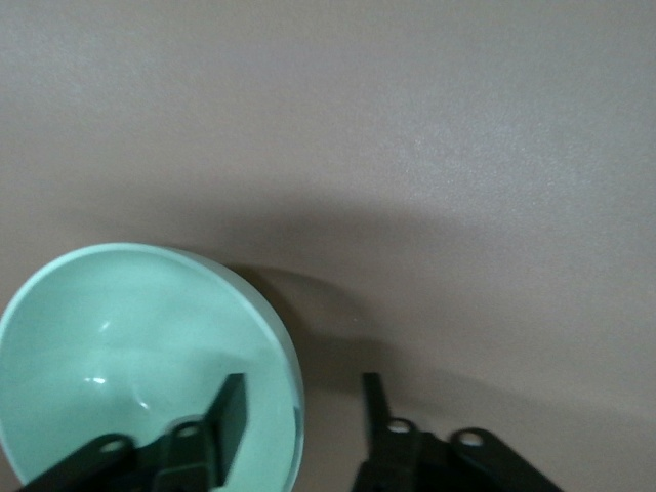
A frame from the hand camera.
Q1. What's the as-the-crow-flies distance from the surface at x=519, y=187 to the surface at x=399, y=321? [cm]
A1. 8.2 cm

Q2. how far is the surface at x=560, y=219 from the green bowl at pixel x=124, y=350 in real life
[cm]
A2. 22.2 cm

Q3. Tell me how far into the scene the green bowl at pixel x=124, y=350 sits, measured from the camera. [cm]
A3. 20.7 cm

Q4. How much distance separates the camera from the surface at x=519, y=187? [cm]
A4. 17.5 cm

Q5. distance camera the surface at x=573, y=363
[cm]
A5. 18.1 cm

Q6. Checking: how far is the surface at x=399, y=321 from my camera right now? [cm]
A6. 19.1 cm

